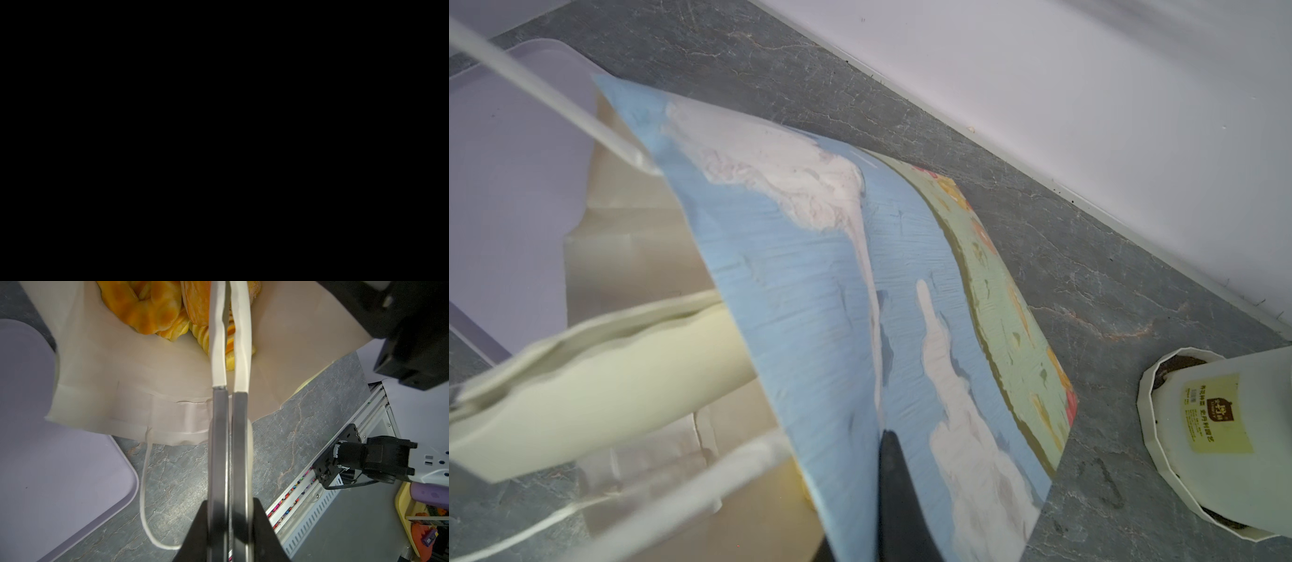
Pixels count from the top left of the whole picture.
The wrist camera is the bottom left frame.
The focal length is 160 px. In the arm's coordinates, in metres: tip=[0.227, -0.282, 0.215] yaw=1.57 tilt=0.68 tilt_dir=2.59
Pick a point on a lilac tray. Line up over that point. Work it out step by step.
Lilac tray: pixel (48, 463)
Spot straight below the gripper: (225, 510)
Error right in the image ≈ -0.171 m
Error up in the image ≈ 0.008 m
Image right, in the arm's axes = (cos(yaw), sin(yaw)) = (cos(1.57), sin(1.57)) = (0.001, 1.000)
Image up, in the arm's axes = (-sin(yaw), cos(yaw)) = (-1.000, 0.001)
Move = error right × image right + error up × image up = -0.171 × (0.001, 1.000) + 0.008 × (-1.000, 0.001) = (-0.008, -0.171) m
New position = tip + move = (0.227, -0.282) + (-0.008, -0.171) = (0.219, -0.453) m
Distance to move = √((-0.008)² + (-0.171)²) = 0.171 m
Lined up to begin with (within 0.02 m)? 0.171 ≥ 0.02, so no
